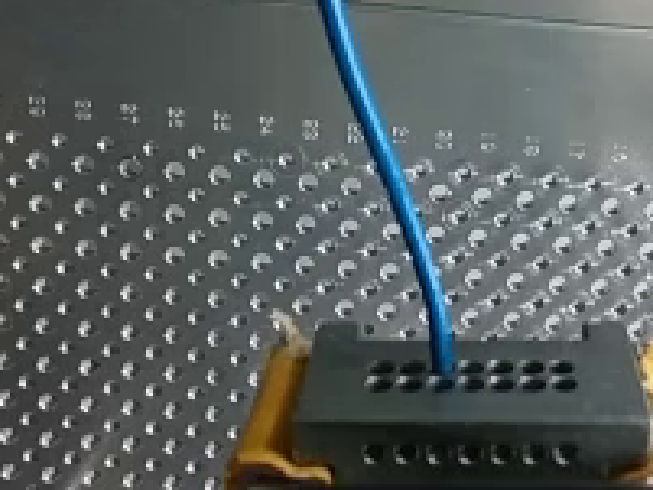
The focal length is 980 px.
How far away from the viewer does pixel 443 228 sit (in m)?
0.449

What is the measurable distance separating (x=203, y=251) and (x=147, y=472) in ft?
0.400

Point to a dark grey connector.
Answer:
(472, 387)

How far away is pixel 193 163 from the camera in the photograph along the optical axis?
45.3cm

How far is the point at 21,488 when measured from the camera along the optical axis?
0.516 meters

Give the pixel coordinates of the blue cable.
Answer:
(362,98)

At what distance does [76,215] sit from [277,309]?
0.101 metres

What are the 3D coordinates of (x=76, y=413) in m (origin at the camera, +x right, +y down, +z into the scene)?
(-0.121, 0.082, 0.499)

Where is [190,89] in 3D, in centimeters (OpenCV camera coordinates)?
(-5.9, -6.9, 44.3)

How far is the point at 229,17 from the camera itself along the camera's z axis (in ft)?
1.413

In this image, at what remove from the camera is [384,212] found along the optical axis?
0.450 meters

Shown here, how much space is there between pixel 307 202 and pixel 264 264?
0.038 metres

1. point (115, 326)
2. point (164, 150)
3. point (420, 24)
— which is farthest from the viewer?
point (115, 326)

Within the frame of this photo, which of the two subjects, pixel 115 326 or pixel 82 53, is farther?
pixel 115 326

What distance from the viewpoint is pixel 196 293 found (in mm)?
473

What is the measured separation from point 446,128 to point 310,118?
6.1 cm

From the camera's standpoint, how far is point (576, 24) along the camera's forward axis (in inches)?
16.30

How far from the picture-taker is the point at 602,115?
0.424 m
